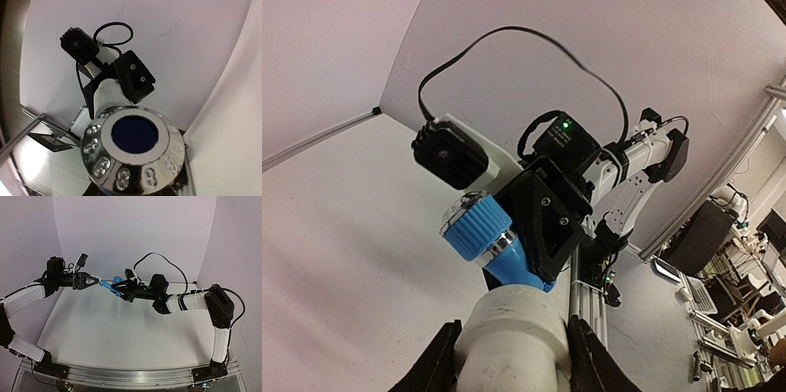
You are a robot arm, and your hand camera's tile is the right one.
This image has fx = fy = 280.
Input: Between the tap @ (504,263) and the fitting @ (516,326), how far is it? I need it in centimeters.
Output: 7.7 cm.
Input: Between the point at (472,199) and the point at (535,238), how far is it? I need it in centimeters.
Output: 4.5 cm.
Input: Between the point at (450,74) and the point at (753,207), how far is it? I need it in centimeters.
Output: 495.0 cm.
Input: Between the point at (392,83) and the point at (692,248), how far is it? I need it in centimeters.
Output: 174.5 cm.
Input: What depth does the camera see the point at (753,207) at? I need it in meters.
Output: 3.465 m.
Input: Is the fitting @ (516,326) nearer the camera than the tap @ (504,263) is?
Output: Yes.
